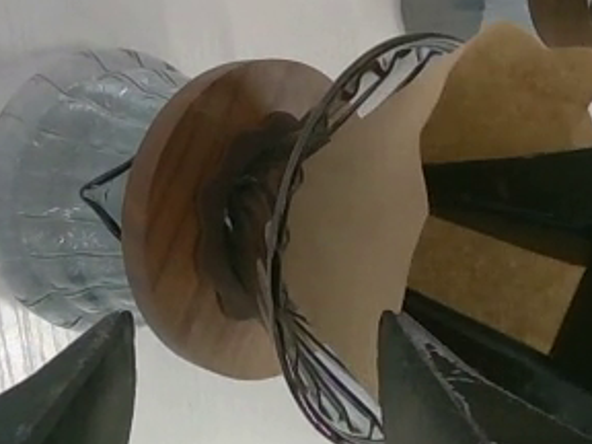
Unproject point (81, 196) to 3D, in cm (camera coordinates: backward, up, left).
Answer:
(-27.0, 1.0, 7.4)

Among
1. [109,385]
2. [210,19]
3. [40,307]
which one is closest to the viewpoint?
[109,385]

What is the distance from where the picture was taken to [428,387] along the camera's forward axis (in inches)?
4.09

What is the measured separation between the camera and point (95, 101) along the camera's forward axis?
299 mm

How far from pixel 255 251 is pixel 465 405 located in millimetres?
116

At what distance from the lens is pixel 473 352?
0.549 ft

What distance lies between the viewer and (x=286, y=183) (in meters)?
0.17

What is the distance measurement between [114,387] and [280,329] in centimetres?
5.6

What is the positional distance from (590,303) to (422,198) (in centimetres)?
4.4

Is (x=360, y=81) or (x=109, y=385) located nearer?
(x=109, y=385)

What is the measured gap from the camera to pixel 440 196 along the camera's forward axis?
7.26 inches

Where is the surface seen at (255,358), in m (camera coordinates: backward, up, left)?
(-0.241, -0.041, 0.013)

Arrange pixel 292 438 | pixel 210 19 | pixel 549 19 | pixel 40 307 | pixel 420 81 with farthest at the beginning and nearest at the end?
1. pixel 292 438
2. pixel 549 19
3. pixel 210 19
4. pixel 40 307
5. pixel 420 81

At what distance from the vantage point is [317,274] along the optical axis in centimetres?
17.0

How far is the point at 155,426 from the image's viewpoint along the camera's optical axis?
0.35 m

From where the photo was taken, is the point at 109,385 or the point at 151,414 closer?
the point at 109,385

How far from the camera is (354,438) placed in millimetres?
186

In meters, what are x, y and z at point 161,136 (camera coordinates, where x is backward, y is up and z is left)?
(-0.213, 0.024, 0.037)

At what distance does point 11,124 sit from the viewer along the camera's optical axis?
0.29 meters

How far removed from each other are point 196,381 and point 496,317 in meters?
0.22

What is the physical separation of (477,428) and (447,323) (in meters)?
0.09

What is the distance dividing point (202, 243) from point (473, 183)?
0.263 feet
